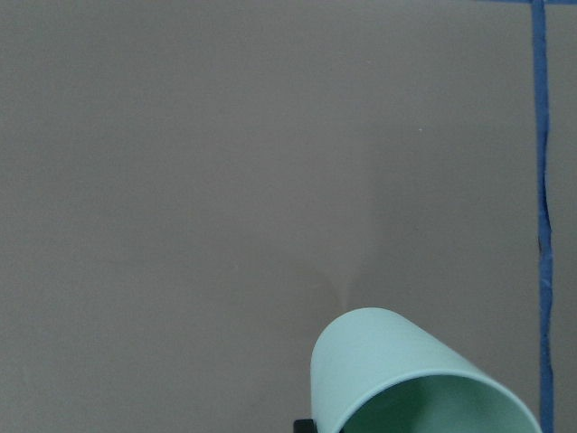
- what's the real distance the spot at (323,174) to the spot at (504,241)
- roughly 121 millimetres
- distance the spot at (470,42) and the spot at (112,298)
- roughly 255 millimetres
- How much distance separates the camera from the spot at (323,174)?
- roughly 242 millimetres
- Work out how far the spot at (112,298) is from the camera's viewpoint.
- roughly 227 millimetres
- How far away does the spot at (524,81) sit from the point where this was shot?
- roughly 260 millimetres
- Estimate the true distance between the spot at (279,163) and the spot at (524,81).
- roughly 162 millimetres
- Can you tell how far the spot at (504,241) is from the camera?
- roughly 259 millimetres
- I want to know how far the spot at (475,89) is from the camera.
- roughly 255 millimetres
